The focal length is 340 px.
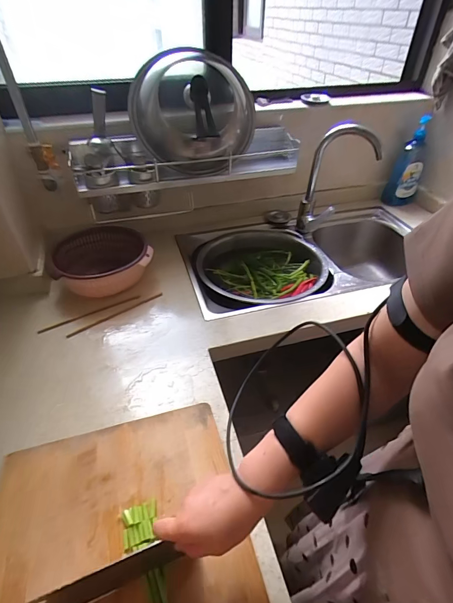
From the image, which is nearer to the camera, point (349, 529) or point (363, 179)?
point (349, 529)

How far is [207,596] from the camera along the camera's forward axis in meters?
0.397

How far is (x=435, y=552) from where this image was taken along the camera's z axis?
282 millimetres

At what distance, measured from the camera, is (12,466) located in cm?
50.8

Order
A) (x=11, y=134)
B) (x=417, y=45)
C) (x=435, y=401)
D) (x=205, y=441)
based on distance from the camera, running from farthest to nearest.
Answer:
(x=417, y=45)
(x=11, y=134)
(x=205, y=441)
(x=435, y=401)

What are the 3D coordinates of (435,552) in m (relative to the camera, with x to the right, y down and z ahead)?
(0.175, 0.210, 0.282)

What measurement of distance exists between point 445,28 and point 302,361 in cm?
114.3

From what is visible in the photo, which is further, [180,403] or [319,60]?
[319,60]

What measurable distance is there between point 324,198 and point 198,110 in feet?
1.743

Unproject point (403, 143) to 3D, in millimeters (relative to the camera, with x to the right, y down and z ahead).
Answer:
(573, -511, 1090)

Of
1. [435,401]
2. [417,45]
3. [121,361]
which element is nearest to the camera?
[435,401]

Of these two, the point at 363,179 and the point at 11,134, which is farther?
the point at 363,179

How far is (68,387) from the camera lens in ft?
2.139

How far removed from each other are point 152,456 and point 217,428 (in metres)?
0.111

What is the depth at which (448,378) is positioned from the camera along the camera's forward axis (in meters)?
0.217

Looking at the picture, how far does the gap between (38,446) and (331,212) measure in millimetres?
1015

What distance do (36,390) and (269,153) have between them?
803 millimetres

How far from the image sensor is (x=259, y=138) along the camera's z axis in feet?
3.151

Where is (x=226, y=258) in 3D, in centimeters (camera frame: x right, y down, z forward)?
(0.1, -13.7, 108.1)

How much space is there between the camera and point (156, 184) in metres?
0.880

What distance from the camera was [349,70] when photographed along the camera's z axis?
1395 mm

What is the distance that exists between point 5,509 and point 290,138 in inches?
40.52

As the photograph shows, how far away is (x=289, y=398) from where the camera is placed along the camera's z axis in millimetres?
1405
